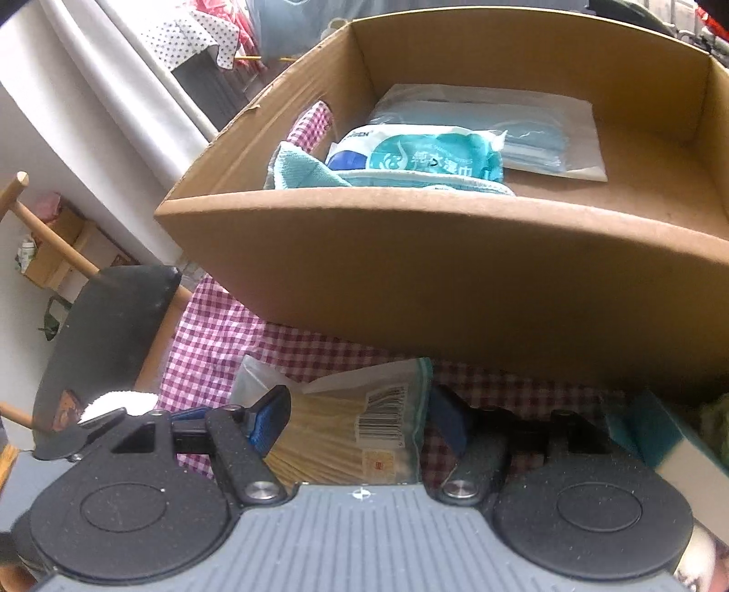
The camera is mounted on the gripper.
Need the closer of point (x=618, y=109) and point (x=648, y=358) to the camera.
Answer:
point (x=648, y=358)
Tell which is farther away: point (x=514, y=423) or point (x=221, y=153).
Answer:
point (x=221, y=153)
Looking at this photo, what's the depth of point (x=238, y=64), in centimetres? Digits only.
Answer:
148.6
Between point (x=175, y=263) and point (x=238, y=64), what's the distance, in centimetres? Digits only.
Answer:
129.8
What's farther from the viewpoint: point (x=624, y=375) or point (x=175, y=263)?
Answer:
point (x=175, y=263)
